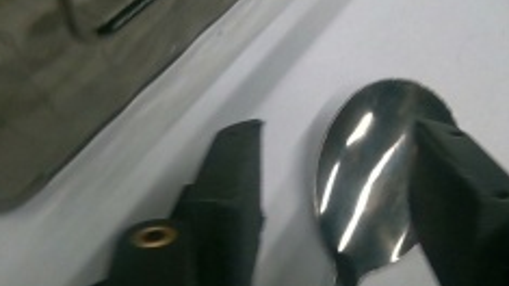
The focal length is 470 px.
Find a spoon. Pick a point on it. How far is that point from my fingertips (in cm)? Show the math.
Where the fingertips would meet: at (335, 159), depth ≈ 11.4 cm
Spoon: at (369, 146), depth ≈ 12.1 cm
Ahead = object depth - fingertip depth = 12.1 - 11.4 = 0.7 cm
Right of the fingertips ≈ 0.9 cm
Down from the fingertips ≈ -0.3 cm
Total distance = √(ahead² + right² + down²) = √(0.7² + 0.9² + (-0.3)²) = 1.2 cm
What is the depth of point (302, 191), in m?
0.120
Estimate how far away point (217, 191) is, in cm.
7.6
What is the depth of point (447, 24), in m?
0.172
